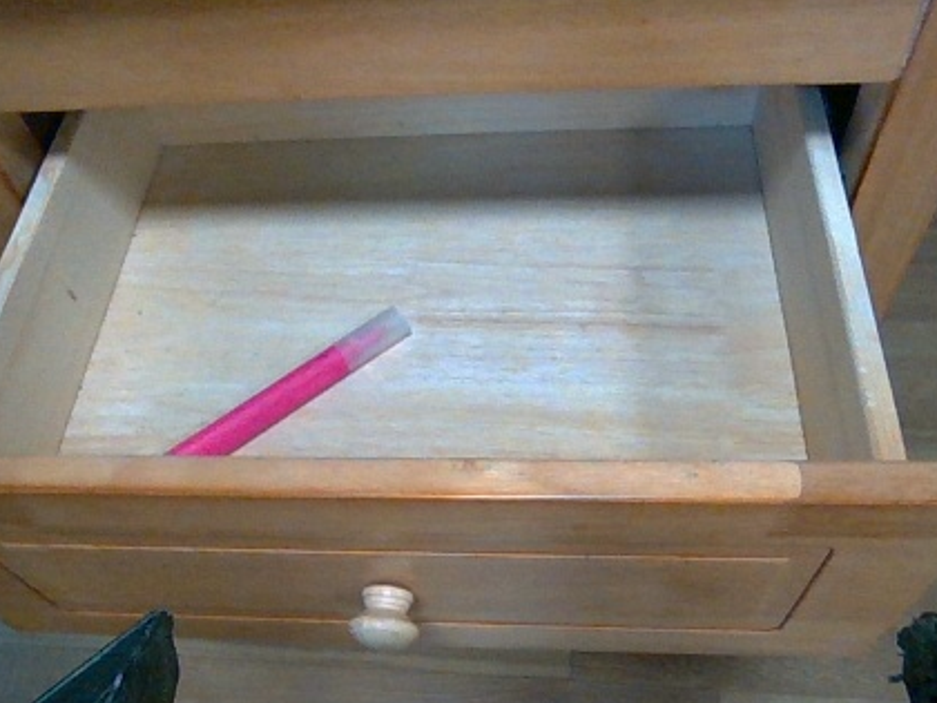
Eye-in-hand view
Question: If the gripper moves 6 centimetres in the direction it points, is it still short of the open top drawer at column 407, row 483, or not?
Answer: yes

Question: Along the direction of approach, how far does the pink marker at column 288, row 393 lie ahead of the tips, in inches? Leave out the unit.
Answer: 11.0

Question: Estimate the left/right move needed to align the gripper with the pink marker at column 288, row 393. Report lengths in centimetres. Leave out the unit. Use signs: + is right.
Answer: -8.2

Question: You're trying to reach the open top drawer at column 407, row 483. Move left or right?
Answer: left

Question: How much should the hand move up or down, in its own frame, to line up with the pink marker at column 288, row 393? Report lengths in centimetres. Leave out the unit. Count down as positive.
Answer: 11.5

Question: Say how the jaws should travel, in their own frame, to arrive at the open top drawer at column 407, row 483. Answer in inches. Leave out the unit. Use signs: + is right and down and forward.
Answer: -0.8, 2.9, 5.7

